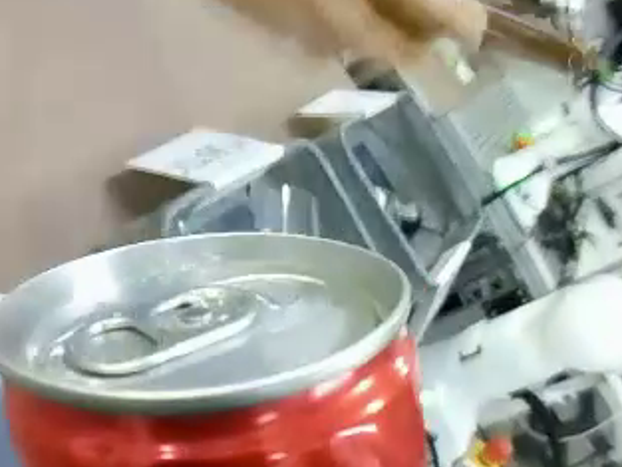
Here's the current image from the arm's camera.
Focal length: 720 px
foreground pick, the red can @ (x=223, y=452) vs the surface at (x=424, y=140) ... The red can @ (x=223, y=452).
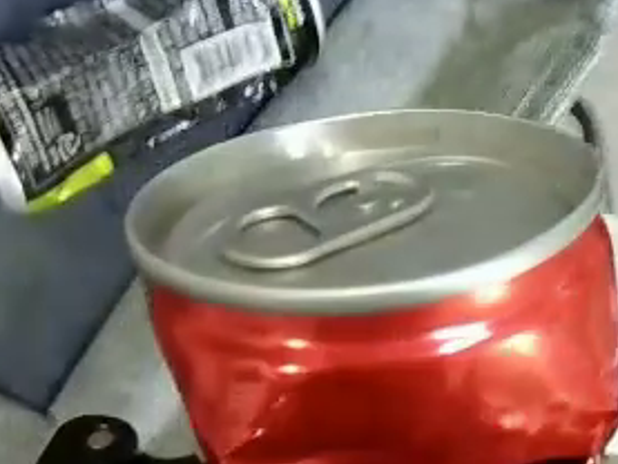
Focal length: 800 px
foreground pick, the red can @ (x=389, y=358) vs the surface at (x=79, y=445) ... The red can @ (x=389, y=358).
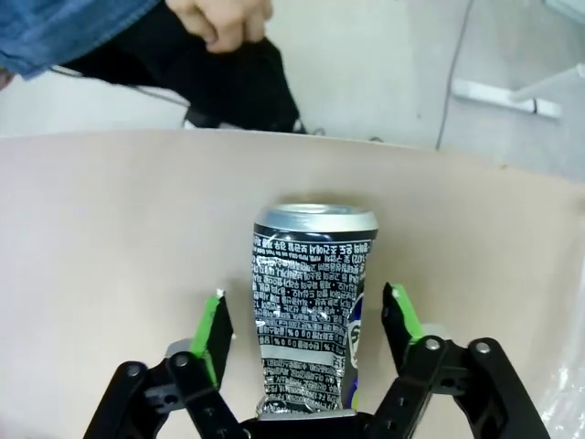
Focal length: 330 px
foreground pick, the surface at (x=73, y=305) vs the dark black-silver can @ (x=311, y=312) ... The dark black-silver can @ (x=311, y=312).
